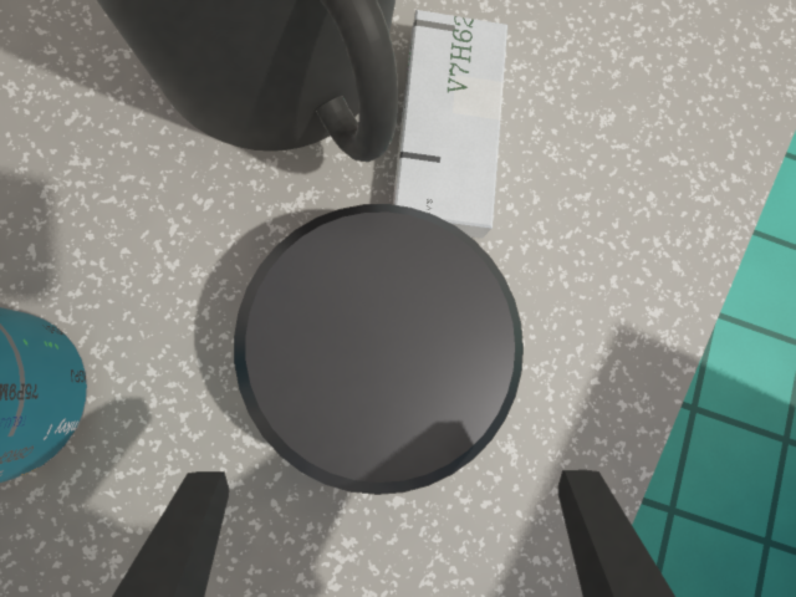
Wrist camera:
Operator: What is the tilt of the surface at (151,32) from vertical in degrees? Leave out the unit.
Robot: 2
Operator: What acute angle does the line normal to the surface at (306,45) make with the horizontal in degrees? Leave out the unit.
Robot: 2
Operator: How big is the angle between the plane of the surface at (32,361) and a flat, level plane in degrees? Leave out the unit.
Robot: 90
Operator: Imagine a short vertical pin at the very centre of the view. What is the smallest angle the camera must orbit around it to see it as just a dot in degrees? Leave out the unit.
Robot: 11
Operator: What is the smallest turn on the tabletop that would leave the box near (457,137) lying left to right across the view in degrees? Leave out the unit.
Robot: 84
